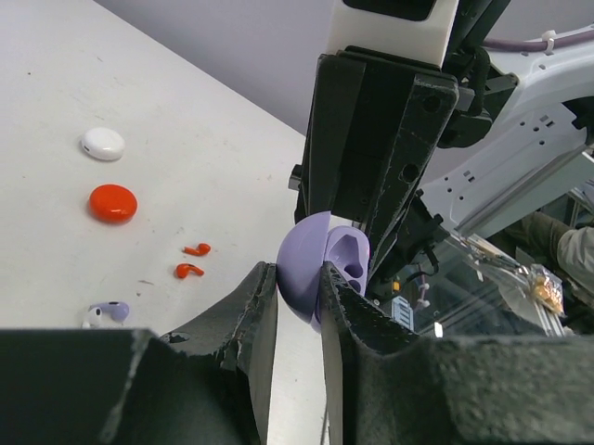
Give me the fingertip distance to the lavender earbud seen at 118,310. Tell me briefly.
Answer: Looks like 257mm.
